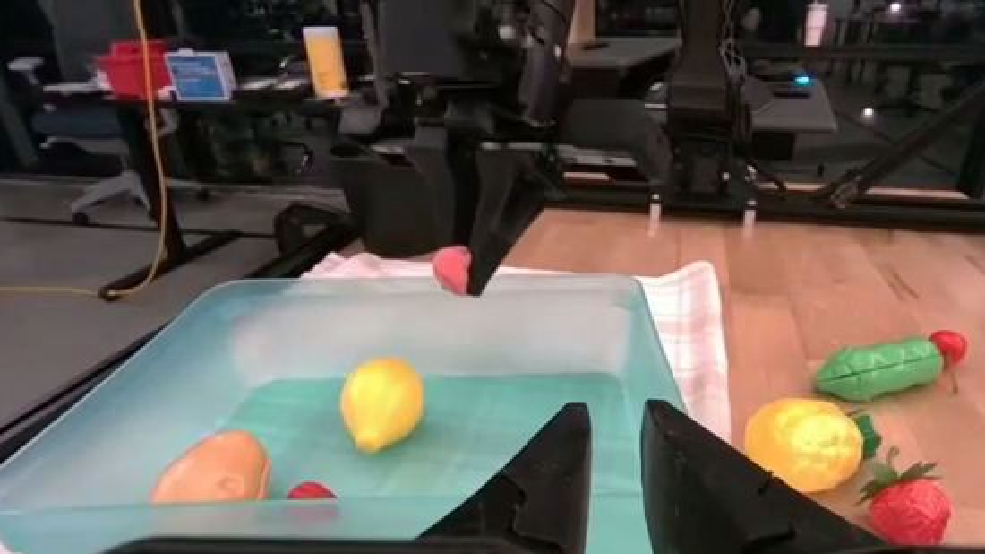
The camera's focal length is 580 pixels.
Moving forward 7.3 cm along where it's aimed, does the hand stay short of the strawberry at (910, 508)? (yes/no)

Yes.

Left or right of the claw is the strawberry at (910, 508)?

Right.

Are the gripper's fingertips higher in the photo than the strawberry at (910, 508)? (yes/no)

Yes.

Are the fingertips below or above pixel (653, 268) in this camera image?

Below.

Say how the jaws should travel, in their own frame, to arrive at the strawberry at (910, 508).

14.0 cm right, then 10.4 cm down, then 11.3 cm forward.

